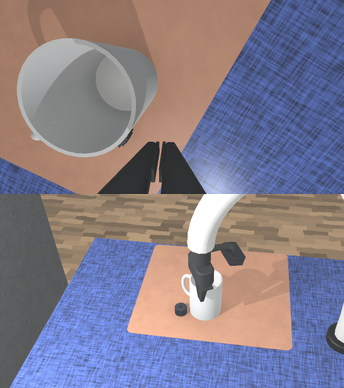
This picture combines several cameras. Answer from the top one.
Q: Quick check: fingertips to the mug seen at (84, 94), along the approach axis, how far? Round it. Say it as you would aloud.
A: three inches
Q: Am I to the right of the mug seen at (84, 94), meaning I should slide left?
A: yes
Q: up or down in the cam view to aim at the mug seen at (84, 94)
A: up
